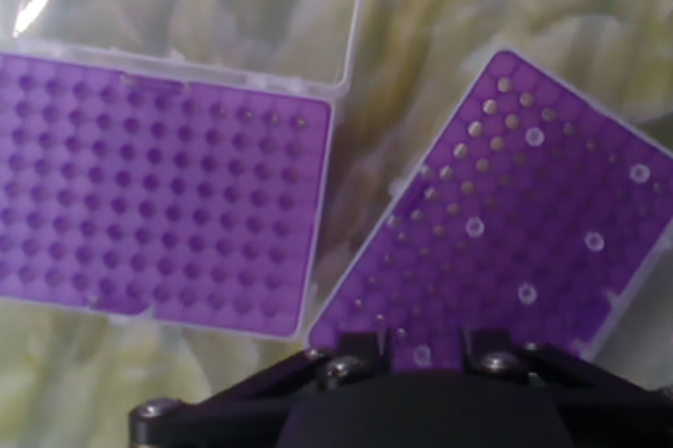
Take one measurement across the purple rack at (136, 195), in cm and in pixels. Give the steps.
True size ≈ 7.9 cm
Edges: (119, 313), (153, 76)
Apparent size = √((153 - 119)² + (313 - 76)²) = 239 px
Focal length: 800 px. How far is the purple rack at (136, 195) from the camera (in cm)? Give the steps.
Depth = focal length · true size / apparent size = 800 · 7.9 / 239 = 26.4 cm
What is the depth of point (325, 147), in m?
0.27
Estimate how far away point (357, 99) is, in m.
0.31
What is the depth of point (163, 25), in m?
0.31
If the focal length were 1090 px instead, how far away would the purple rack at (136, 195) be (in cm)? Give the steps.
Depth = focal length · true size / apparent size = 1090 · 7.9 / 239 = 36.0 cm
